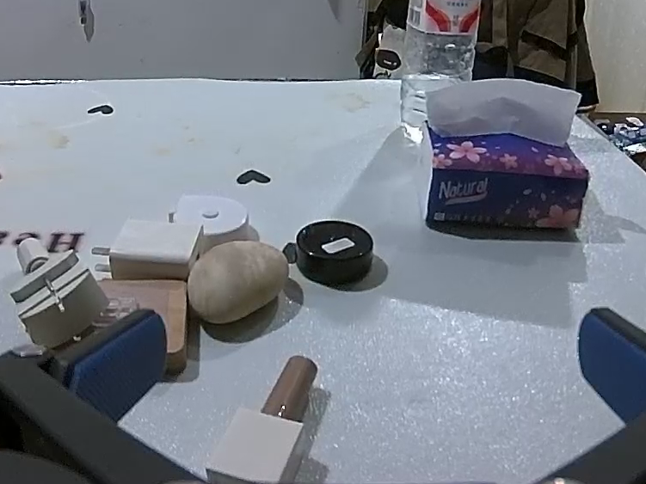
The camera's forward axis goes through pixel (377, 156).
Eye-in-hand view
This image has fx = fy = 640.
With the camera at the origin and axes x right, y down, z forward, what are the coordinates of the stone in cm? (-7.8, 6.9, 34.2)
